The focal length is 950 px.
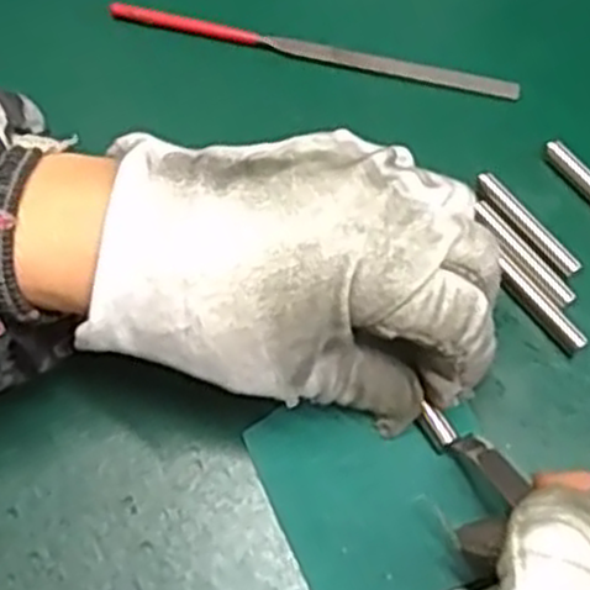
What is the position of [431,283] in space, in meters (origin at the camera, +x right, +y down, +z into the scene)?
(0.036, -0.003, 0.250)

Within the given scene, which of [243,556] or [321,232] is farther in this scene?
[243,556]

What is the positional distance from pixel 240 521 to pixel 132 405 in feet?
0.165

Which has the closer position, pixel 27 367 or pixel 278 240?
pixel 278 240

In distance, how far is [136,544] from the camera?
28.6 cm

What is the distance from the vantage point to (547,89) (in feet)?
1.149

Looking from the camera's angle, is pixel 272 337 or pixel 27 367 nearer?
pixel 272 337

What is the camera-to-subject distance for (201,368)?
25.9 cm

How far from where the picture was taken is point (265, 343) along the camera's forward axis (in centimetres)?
25.3

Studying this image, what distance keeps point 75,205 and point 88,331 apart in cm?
3.3

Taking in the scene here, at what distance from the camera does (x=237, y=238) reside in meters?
0.246

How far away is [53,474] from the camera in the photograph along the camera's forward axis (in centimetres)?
29.7

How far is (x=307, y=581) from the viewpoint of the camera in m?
0.277

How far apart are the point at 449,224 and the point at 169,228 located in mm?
77

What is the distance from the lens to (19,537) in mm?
289

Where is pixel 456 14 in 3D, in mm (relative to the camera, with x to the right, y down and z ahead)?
(81, -141, 468)

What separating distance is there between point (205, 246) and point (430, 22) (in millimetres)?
278

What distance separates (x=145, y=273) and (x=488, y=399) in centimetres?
11.6

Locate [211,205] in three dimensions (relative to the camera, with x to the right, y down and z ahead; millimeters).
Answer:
(-21, -23, 252)

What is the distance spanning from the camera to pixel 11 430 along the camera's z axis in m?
0.304

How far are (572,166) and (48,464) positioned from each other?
198 millimetres
